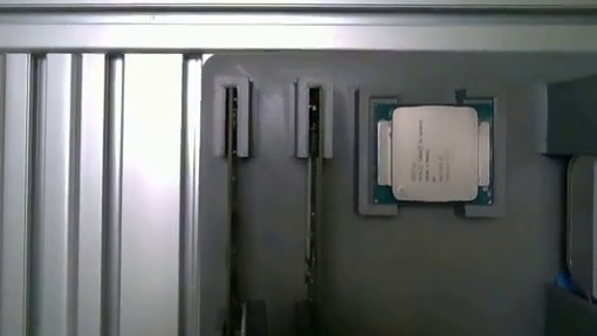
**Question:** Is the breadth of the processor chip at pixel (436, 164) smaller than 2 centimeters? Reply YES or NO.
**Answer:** NO

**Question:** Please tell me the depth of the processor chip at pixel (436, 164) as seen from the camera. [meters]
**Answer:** 0.202 meters

